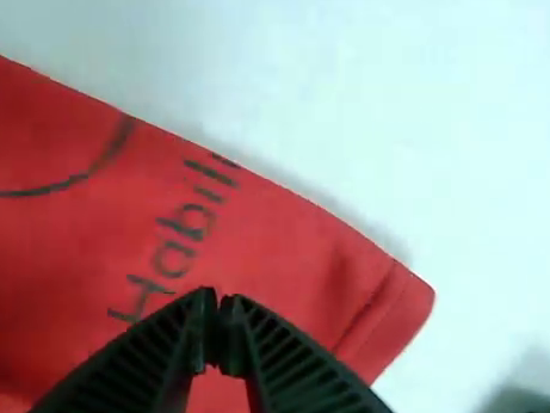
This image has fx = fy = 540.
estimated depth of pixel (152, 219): 0.179 m
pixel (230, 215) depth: 0.183 m
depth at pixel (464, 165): 0.194 m
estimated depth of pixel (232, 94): 0.177 m
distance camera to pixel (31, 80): 0.165 m
